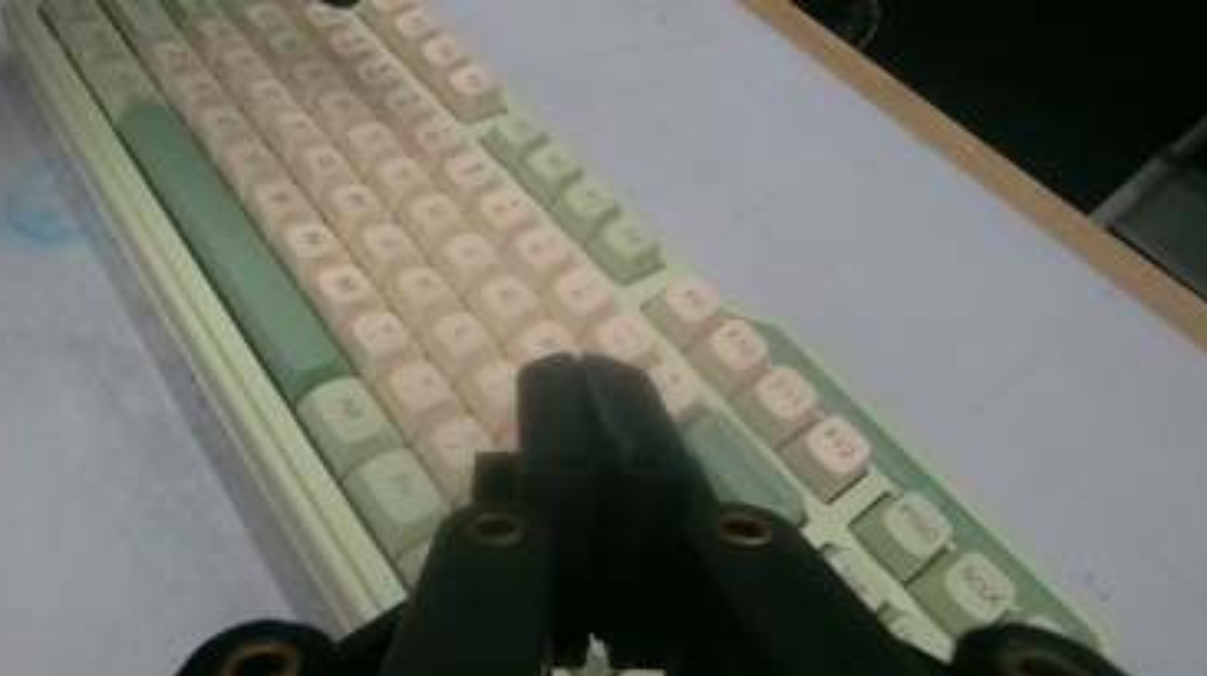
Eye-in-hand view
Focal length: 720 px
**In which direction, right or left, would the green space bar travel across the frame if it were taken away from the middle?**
left

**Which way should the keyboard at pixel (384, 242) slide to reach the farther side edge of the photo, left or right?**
right

